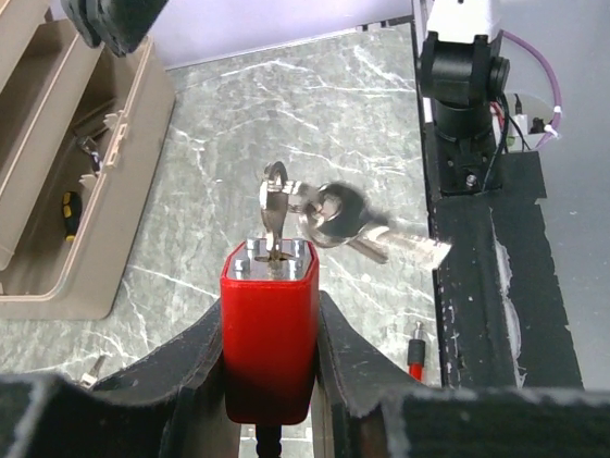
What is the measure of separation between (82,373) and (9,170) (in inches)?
10.35

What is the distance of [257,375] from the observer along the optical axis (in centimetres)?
8.8

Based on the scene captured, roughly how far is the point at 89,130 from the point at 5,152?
0.509ft

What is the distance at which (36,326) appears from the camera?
24.42 inches

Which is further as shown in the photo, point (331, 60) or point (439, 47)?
point (331, 60)

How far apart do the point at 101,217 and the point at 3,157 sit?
0.144m

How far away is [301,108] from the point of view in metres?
0.697

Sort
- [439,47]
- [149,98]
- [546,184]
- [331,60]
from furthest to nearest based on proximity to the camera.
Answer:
[331,60] → [149,98] → [546,184] → [439,47]

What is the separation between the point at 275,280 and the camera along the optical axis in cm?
8.6

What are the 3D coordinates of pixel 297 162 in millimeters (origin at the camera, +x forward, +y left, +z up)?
(645, 10, 90)

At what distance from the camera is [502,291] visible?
479 millimetres

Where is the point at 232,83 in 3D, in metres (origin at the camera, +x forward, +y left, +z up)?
(0.769, 0.118, 0.236)

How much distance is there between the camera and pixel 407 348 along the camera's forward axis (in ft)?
1.566

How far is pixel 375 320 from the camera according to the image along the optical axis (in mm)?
502

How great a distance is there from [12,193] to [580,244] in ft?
2.007

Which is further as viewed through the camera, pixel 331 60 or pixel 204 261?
pixel 331 60

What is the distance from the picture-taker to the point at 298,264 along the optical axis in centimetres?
9.3

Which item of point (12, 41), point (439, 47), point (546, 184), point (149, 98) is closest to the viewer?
point (439, 47)

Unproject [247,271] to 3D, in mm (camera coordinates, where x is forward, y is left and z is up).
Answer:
(89, 11, -8)

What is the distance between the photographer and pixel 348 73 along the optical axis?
70.8 cm

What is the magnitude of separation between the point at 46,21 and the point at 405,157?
52.7cm

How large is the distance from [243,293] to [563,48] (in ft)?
2.247

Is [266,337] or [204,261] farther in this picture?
[204,261]
